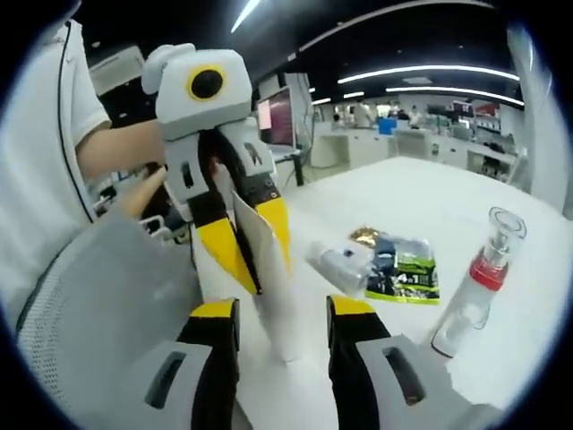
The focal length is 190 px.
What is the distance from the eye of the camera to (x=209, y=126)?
0.13m

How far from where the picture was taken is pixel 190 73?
87 millimetres

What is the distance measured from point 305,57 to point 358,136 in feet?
8.77

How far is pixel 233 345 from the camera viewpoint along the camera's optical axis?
0.06m

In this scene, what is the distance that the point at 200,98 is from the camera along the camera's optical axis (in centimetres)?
10.5

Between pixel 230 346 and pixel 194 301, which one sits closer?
pixel 230 346

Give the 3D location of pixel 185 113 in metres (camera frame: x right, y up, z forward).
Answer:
(-0.070, 0.073, 0.108)

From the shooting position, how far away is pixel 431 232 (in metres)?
0.31

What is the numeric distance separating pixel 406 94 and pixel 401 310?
572.8 centimetres

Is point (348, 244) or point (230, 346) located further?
point (348, 244)

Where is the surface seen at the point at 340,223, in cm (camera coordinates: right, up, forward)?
(13.2, -1.8, 42.4)

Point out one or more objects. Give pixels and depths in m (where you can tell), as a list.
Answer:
- spray bottle [474,287]
- tube [273,296]: 0.098 m

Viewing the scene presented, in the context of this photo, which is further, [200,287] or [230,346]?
[200,287]

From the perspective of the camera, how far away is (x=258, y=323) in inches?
8.90

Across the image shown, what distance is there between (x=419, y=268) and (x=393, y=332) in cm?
12.7

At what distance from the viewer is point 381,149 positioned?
87.90 inches

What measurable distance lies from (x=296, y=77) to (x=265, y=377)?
208.35 inches

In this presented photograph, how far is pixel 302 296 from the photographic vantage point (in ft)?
0.86
